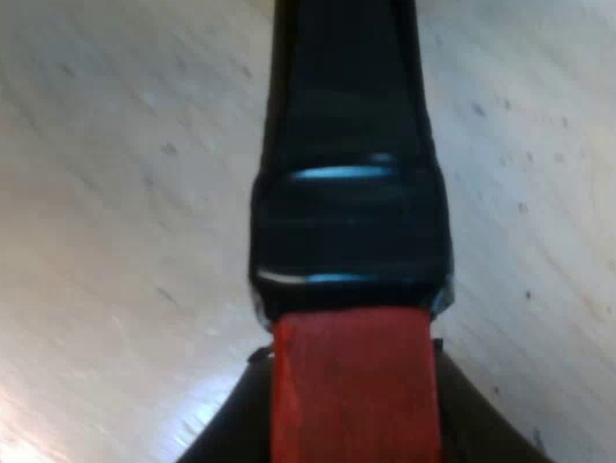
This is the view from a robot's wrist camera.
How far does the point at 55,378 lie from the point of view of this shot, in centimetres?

19.9

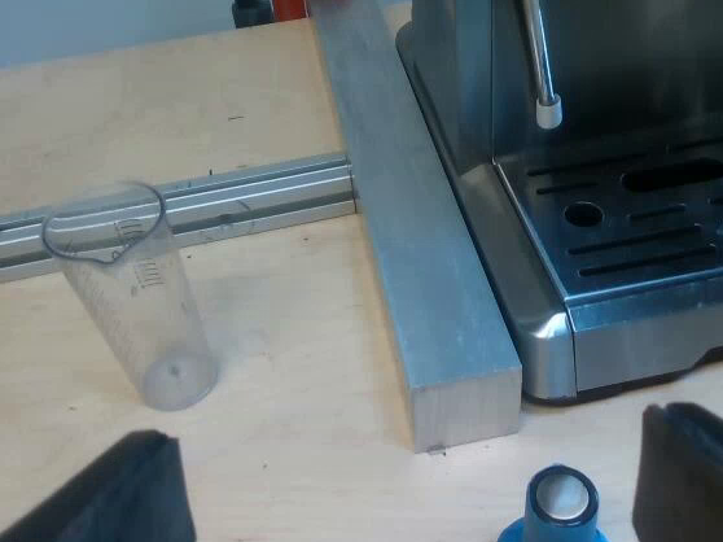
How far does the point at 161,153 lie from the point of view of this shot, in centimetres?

58.7

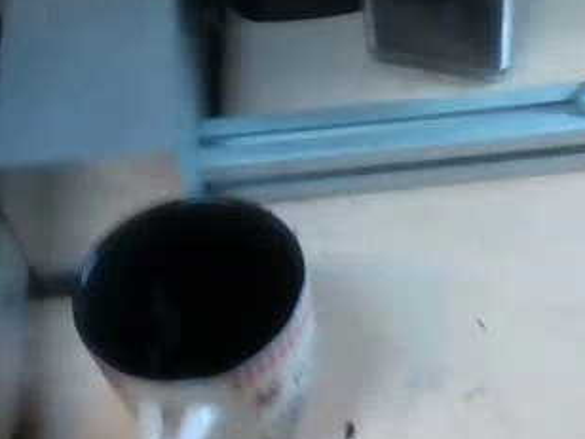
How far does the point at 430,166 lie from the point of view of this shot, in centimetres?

56.0

